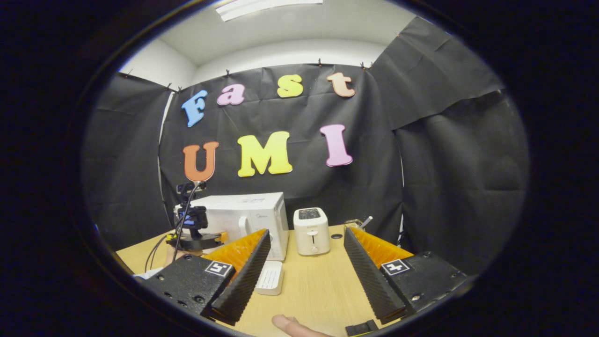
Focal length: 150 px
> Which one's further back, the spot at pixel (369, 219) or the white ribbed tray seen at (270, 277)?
The spot at pixel (369, 219)
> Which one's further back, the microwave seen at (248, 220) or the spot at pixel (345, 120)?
The spot at pixel (345, 120)
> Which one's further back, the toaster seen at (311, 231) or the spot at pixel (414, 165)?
The spot at pixel (414, 165)
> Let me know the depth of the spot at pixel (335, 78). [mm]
Roughly 961 millimeters
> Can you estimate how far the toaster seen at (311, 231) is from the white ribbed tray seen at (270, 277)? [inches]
Roughly 9.2 inches
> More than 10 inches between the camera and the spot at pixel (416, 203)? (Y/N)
Y
